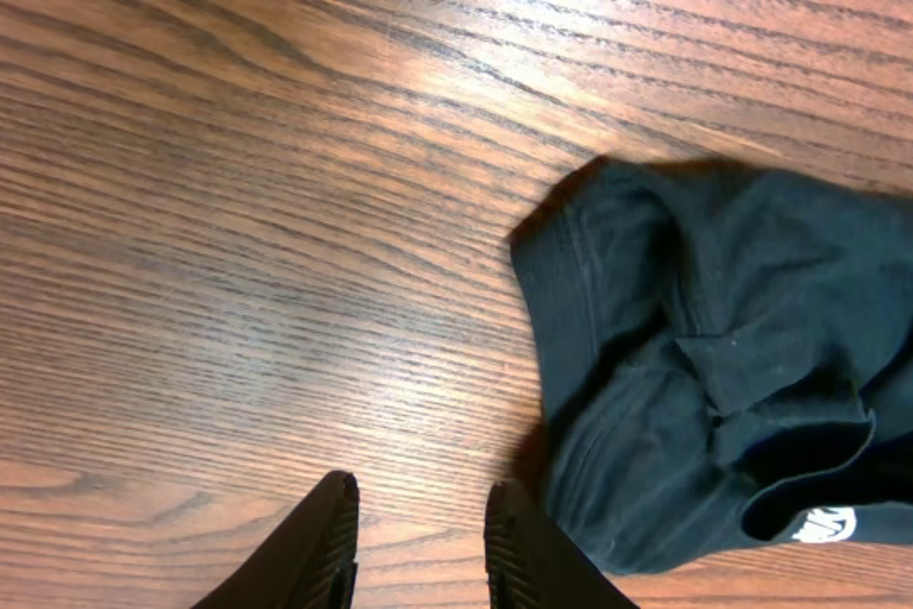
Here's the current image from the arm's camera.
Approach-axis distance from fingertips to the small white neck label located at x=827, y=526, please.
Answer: 7.9 centimetres.
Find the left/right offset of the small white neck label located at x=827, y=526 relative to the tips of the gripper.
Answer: Right: 15.4 centimetres.
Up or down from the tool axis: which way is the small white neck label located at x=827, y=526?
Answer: Down.
